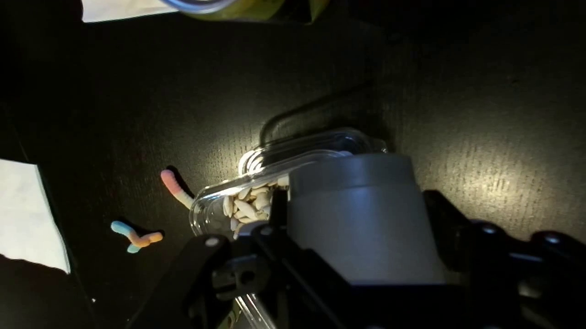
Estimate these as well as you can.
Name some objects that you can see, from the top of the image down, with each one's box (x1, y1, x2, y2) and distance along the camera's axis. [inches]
1. clear plastic container: [189, 129, 386, 329], 12.3 in
2. white paper: [0, 159, 71, 274], 18.5 in
3. white pumpkin seed: [222, 196, 233, 217], 10.5 in
4. white pumpkin seed: [234, 200, 258, 220], 10.7 in

